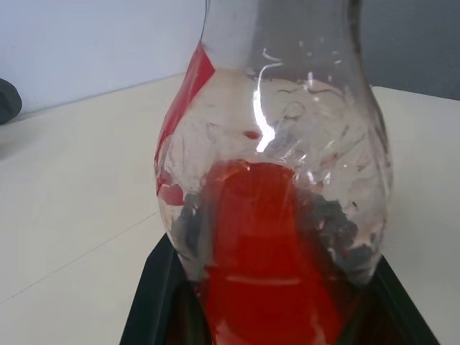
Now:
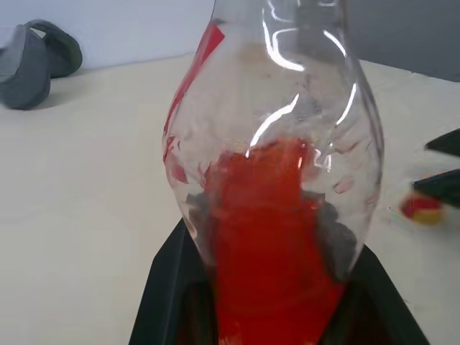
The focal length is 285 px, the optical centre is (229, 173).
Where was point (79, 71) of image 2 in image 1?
[20, 116]
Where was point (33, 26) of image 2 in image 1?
out of view
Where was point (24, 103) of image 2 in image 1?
out of view
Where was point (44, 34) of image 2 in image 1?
out of view
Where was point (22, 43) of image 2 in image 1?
out of view
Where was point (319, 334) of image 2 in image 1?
on the gripper
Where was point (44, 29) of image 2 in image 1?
out of view
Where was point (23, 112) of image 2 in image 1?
out of view
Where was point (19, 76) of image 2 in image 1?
out of view
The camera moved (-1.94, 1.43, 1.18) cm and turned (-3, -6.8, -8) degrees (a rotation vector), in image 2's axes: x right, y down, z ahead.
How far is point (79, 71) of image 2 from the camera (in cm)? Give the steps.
Match in image 1: (20, 116)
Lens distortion: too large to triangulate
Depth by eye ≈ 51.3 cm
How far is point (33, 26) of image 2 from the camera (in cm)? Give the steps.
Match in image 1: out of view, so can't triangulate
Depth by eye ≈ 41.2 cm
